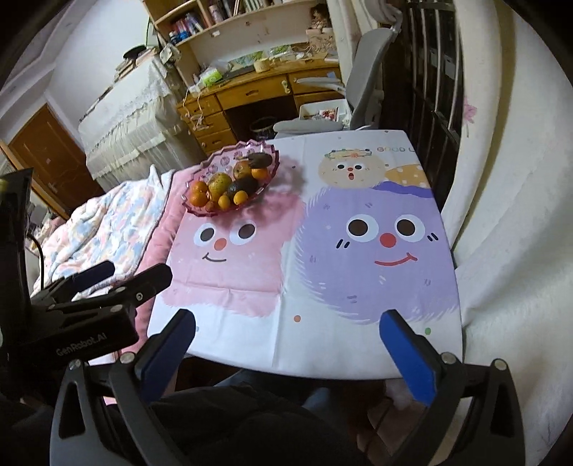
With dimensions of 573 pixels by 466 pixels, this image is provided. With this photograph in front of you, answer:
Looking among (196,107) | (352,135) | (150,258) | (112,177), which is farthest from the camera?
(112,177)

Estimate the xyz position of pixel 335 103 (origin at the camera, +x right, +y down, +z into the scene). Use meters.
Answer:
(0.248, -0.736, 0.934)

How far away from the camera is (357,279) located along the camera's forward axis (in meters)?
0.376

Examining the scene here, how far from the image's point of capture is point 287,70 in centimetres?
96.7

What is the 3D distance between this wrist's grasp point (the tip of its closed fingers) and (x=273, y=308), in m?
0.274

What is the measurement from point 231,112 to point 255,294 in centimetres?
145.1

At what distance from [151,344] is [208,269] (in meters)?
0.409

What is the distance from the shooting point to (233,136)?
1.446m

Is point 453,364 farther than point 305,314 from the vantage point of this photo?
No

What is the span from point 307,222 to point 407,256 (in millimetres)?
218

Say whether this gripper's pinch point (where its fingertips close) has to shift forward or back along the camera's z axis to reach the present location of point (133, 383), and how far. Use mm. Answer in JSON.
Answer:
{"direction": "back", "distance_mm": 73}

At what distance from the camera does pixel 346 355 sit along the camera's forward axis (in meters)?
0.318

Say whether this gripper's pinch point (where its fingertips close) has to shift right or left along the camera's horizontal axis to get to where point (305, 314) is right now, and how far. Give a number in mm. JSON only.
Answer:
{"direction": "right", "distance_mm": 31}

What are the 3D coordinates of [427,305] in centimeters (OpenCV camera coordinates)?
(24.3, 10.1, 31.6)

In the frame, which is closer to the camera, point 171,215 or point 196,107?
point 171,215

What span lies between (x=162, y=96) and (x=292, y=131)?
1312 mm

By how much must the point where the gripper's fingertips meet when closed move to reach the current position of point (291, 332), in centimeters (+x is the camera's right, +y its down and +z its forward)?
(0.6, 11.1, 23.1)

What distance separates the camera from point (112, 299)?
91 millimetres

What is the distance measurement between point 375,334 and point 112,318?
1.160ft

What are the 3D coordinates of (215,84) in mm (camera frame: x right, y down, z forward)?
(-508, -1149, 1170)

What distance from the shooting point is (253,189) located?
0.524 meters

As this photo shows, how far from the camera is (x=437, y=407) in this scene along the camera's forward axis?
46 mm

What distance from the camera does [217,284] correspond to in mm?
448

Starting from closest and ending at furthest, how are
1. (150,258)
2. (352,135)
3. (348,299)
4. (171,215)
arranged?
1. (348,299)
2. (352,135)
3. (150,258)
4. (171,215)

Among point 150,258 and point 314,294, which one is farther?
point 150,258

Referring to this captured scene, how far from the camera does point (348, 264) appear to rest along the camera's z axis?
39.6 centimetres

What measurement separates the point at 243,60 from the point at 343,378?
2.049 m
